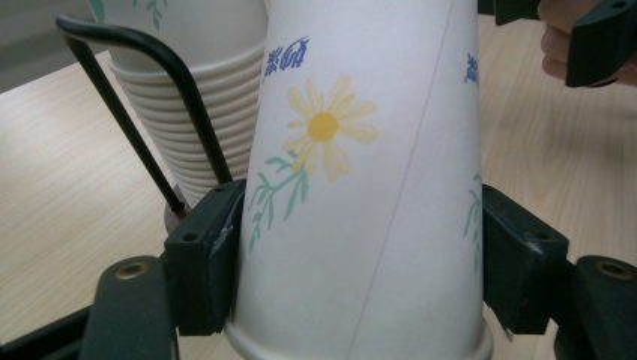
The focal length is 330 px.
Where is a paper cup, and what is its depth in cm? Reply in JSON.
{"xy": [359, 288], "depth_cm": 5.3}
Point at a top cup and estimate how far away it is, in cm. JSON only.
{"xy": [214, 29], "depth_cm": 11.6}
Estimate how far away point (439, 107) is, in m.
0.06
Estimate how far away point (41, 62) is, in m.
1.28
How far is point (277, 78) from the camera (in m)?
0.06
